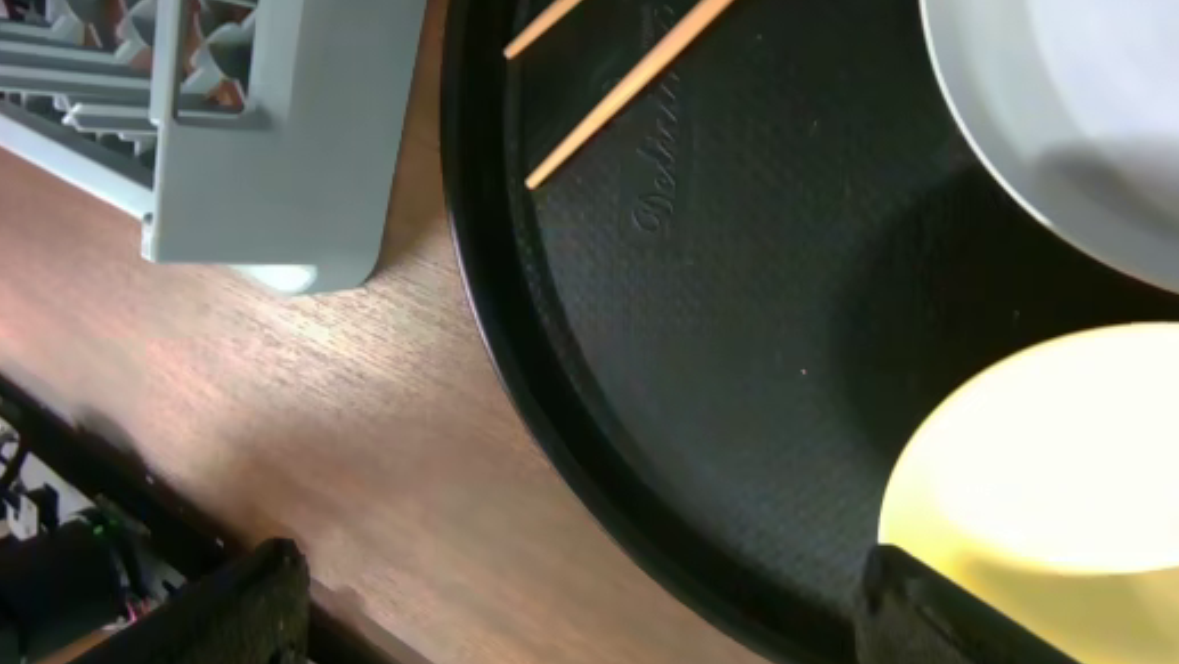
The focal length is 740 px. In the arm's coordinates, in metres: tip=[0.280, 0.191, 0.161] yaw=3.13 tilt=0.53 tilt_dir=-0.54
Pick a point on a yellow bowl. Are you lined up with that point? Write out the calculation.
Yellow bowl: pixel (1132, 496)
Going straight down, the gripper lands at: (809, 337)
Gap right in the image: about 0.091 m
Gap up in the image: about -0.035 m
Image right, in the arm's axes = (cos(yaw), sin(yaw)) = (cos(3.13), sin(3.13)) = (-1.000, 0.012)
Image up, in the arm's axes = (-sin(yaw), cos(yaw)) = (-0.012, -1.000)
Move = gap right * image right + gap up * image up = 0.091 * (-1.000, 0.012) + (-0.035) * (-0.012, -1.000) = (-0.091, 0.036) m
New position = tip + move = (0.280, 0.191) + (-0.091, 0.036) = (0.189, 0.227) m
Distance to move = sqrt((-0.091)^2 + 0.036^2) = 0.098 m
Lined up (within 0.02 m)? 0.098 >= 0.02, so no
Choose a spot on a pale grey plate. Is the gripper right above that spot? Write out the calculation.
Pale grey plate: pixel (1155, 85)
Going straight down, the gripper lands at: (809, 337)
Gap right in the image: about 0.084 m
Gap up in the image: about 0.077 m
Image right, in the arm's axes = (cos(yaw), sin(yaw)) = (cos(3.13), sin(3.13)) = (-1.000, 0.012)
Image up, in the arm's axes = (-sin(yaw), cos(yaw)) = (-0.012, -1.000)
Move = gap right * image right + gap up * image up = 0.084 * (-1.000, 0.012) + 0.077 * (-0.012, -1.000) = (-0.085, -0.076) m
New position = tip + move = (0.280, 0.191) + (-0.085, -0.076) = (0.195, 0.115) m
Distance to move = sqrt((-0.085)^2 + (-0.076)^2) = 0.114 m
Lined up (within 0.02 m)? 0.114 >= 0.02, so no
